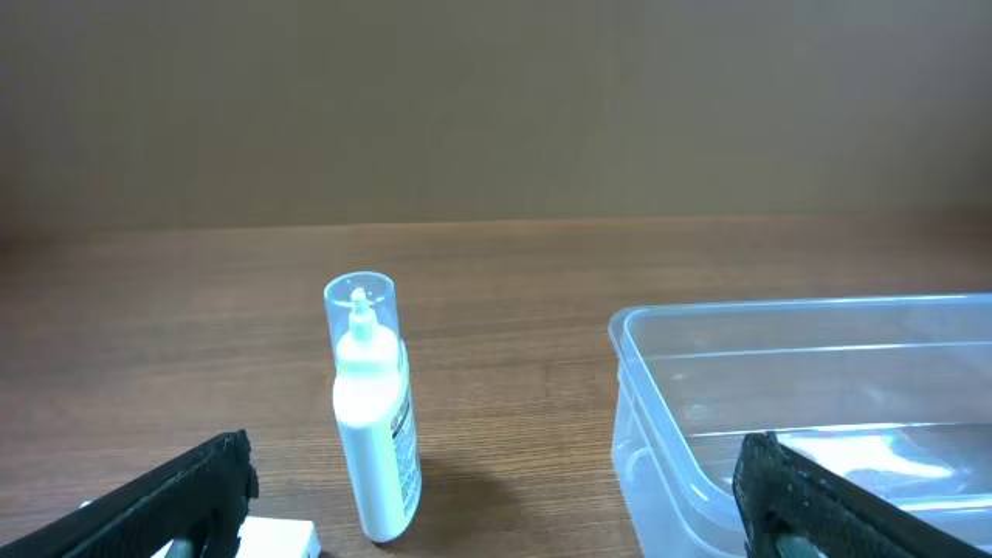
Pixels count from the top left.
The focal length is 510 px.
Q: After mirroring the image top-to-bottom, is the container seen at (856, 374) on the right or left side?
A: Right.
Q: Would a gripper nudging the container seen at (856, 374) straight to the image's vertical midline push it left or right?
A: Left.
